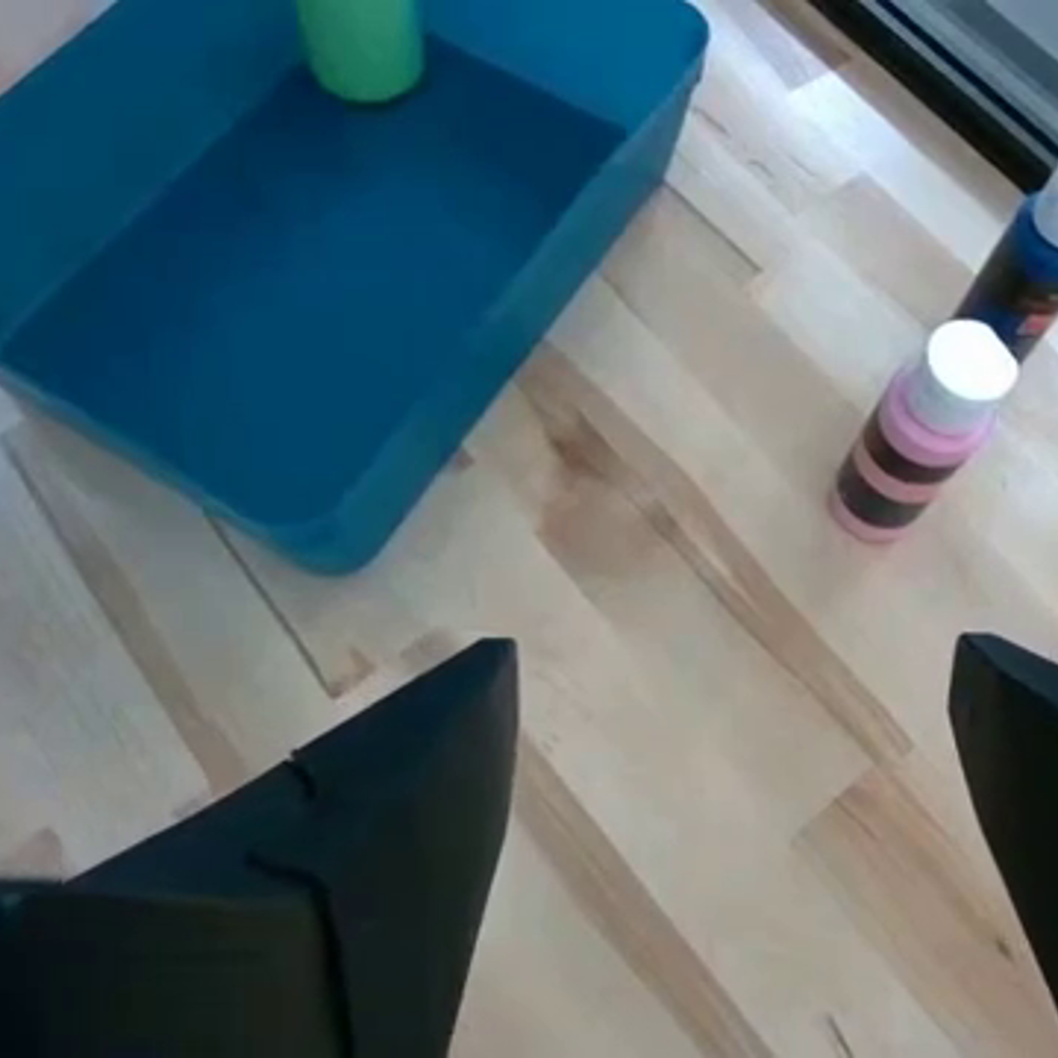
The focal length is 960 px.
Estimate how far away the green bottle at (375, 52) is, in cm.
39.4
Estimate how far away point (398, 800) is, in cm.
6.9
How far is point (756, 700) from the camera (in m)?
0.329
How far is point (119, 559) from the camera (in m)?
0.327
